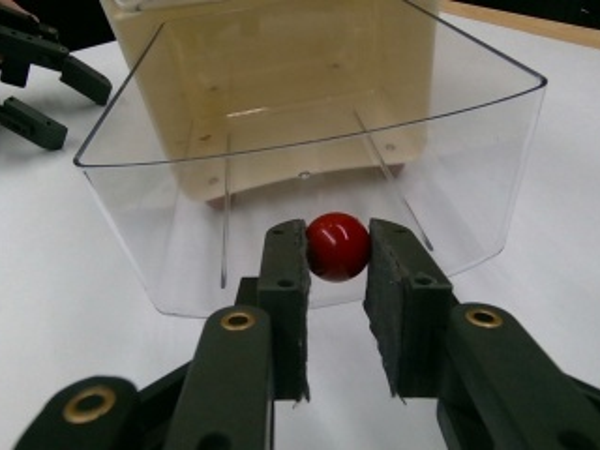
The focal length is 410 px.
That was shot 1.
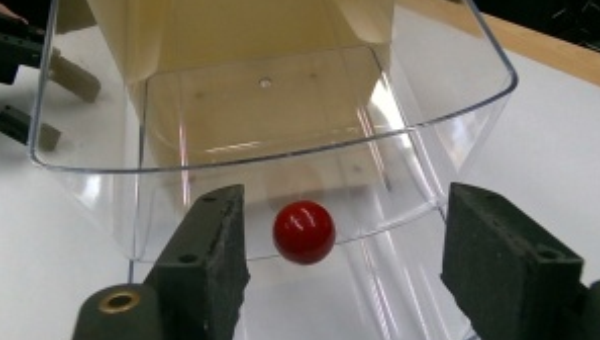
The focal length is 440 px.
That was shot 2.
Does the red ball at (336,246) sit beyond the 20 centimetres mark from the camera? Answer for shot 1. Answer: No.
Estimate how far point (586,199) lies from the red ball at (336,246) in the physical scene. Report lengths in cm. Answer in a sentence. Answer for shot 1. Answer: Between the red ball at (336,246) and point (586,199), the distance is 17.1 centimetres.
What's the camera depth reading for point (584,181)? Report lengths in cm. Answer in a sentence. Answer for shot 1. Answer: By my estimate, point (584,181) is 21.2 centimetres from the camera.
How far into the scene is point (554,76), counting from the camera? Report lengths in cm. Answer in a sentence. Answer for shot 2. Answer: The distance between the lens and point (554,76) is 37.7 centimetres.
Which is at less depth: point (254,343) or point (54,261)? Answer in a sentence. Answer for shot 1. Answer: Between point (254,343) and point (54,261), the one closer to the camera is point (254,343).
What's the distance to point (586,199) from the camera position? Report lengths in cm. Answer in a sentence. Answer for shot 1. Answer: The z-distance from the camera to point (586,199) is 20.1 centimetres.
